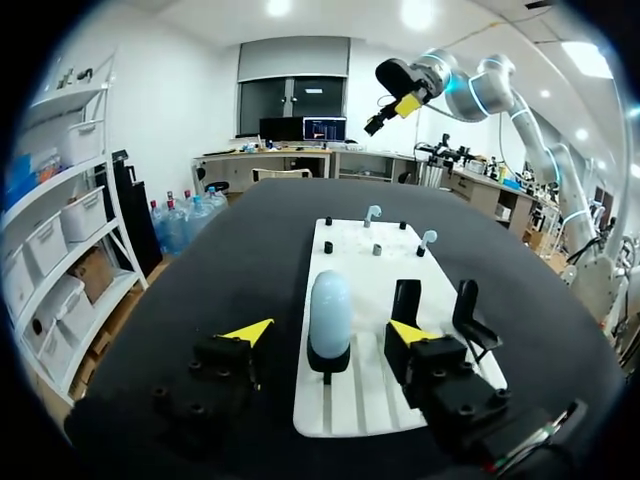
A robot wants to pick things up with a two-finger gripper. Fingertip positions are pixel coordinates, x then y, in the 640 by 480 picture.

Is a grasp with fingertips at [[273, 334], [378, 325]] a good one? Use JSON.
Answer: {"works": true}

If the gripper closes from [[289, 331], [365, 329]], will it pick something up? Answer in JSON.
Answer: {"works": true}

